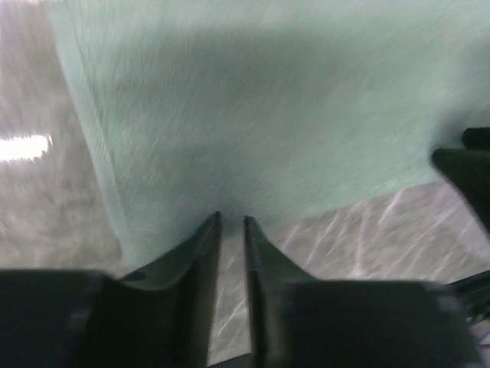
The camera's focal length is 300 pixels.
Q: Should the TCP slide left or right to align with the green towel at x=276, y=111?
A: right
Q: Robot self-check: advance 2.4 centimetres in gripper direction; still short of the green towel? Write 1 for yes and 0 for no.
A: 1
